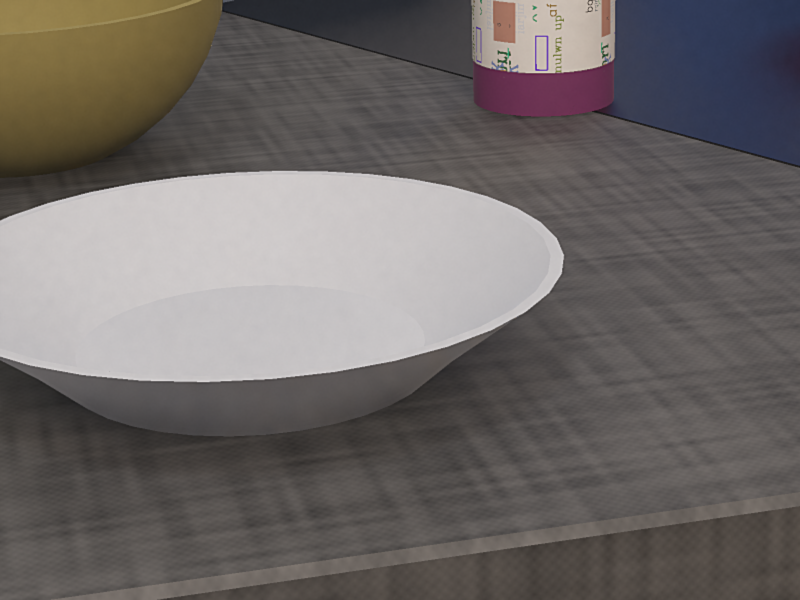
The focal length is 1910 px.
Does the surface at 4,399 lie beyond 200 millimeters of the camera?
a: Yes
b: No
a

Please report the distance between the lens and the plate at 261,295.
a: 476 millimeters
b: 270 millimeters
a

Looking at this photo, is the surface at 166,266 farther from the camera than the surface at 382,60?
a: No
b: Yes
a

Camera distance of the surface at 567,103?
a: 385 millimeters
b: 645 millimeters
b

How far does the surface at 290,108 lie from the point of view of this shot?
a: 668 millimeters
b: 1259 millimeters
a

